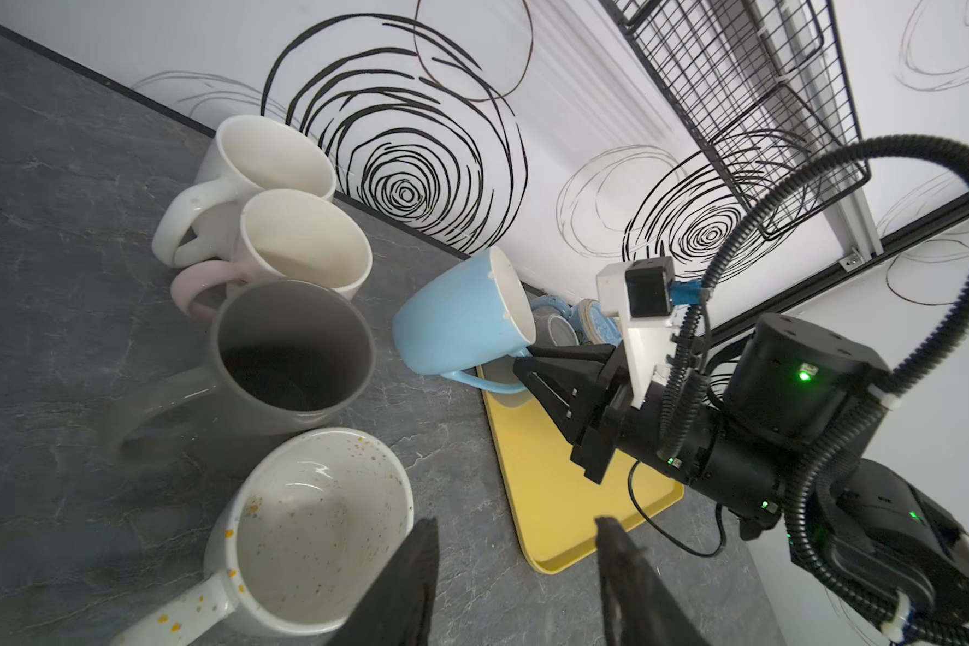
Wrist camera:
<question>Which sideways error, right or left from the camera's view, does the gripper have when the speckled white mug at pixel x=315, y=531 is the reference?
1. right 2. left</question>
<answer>1. right</answer>
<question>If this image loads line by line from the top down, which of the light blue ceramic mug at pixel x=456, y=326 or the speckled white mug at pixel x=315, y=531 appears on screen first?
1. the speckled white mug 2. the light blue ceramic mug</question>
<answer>2. the light blue ceramic mug</answer>
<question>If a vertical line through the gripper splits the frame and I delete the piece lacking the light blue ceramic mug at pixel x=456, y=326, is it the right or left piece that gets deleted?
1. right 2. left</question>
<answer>1. right</answer>
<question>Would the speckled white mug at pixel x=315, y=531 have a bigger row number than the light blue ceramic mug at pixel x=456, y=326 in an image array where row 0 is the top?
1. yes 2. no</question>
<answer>1. yes</answer>
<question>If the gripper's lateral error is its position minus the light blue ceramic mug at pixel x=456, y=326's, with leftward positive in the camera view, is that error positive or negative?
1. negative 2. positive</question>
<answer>1. negative</answer>
